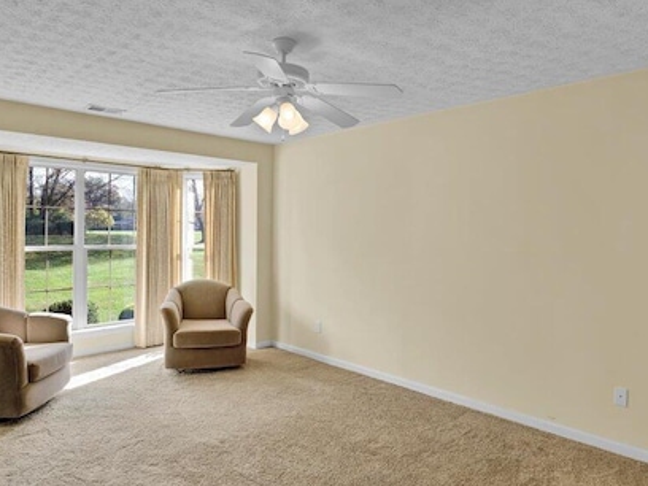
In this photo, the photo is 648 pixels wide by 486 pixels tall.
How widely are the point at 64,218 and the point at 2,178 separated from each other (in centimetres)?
80

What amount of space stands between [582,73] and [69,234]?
5.29 metres

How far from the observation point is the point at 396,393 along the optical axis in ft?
14.6

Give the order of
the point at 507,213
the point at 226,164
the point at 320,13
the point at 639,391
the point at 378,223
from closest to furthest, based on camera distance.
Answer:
1. the point at 320,13
2. the point at 639,391
3. the point at 507,213
4. the point at 378,223
5. the point at 226,164

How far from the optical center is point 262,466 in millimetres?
3054

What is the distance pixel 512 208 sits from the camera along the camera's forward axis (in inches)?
151

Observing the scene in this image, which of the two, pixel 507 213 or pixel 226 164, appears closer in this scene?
pixel 507 213

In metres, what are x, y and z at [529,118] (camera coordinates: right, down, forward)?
(1.54, -0.94, 3.69)

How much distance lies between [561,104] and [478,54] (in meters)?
0.99

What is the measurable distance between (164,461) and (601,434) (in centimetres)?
288

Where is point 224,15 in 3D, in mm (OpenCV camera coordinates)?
(-480, -1107, 2387)

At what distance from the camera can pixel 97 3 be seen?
90.5 inches

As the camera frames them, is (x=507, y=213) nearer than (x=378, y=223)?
Yes

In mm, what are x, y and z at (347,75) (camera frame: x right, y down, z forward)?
(154, -1117, 3276)

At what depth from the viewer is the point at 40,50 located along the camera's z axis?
2885 millimetres

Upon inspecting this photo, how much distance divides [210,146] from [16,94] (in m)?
1.92

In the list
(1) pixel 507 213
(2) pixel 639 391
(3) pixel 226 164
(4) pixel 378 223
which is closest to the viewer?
(2) pixel 639 391

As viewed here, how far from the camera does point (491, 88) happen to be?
359 cm

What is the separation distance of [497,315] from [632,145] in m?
1.55

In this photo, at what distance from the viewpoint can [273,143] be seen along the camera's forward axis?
5.94 metres

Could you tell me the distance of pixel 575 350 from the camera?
3.50 metres

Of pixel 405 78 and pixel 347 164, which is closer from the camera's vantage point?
pixel 405 78

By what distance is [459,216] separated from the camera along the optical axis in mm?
4169
